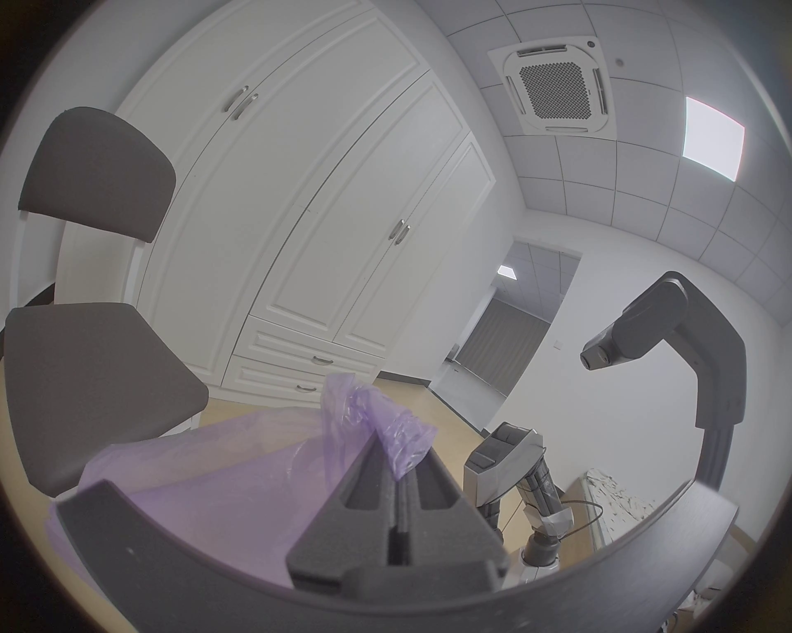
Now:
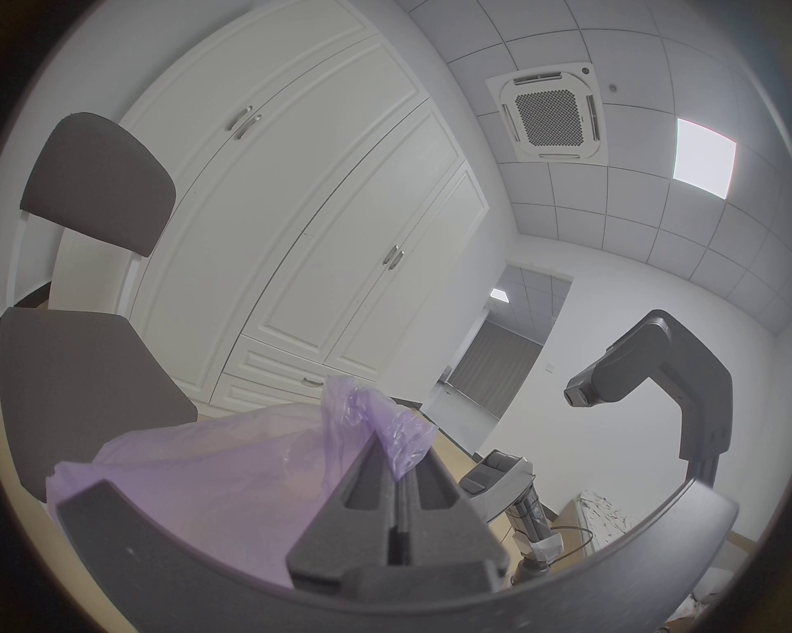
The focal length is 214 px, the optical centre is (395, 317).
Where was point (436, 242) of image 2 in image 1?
[442, 216]
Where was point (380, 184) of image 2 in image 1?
[383, 157]
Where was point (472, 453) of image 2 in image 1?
[481, 429]
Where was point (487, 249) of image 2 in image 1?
[494, 224]
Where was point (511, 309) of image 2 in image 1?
[518, 286]
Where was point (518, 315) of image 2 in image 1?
[526, 292]
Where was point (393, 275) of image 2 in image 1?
[399, 250]
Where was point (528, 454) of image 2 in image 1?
[538, 426]
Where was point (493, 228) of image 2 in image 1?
[499, 203]
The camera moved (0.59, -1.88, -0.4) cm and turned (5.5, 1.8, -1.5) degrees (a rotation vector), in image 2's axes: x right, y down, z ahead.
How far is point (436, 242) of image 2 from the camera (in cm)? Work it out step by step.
Match in image 1: (442, 216)
Lens distortion: small
With the camera's turn undone = (442, 216) rotated by (-5.5, -1.8, 1.5) degrees = (436, 242)
Shift in x = 436 - 436 = 0 px, too small to triangulate
Depth ≈ 111.1 cm
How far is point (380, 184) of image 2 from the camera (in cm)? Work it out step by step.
Match in image 1: (383, 157)
Lens distortion: too large to triangulate
Depth ≈ 80.2 cm
